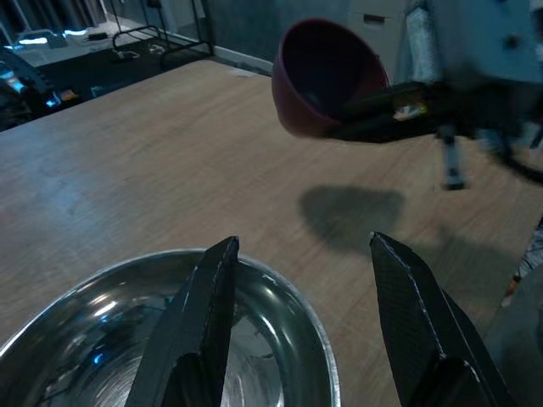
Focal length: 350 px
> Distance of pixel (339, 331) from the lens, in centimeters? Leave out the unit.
25.5
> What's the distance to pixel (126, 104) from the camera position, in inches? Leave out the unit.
22.7
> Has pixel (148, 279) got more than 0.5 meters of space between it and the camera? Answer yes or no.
No.
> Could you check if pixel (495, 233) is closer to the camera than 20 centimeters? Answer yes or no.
No.
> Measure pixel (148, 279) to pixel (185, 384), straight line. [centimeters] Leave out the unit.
17.7
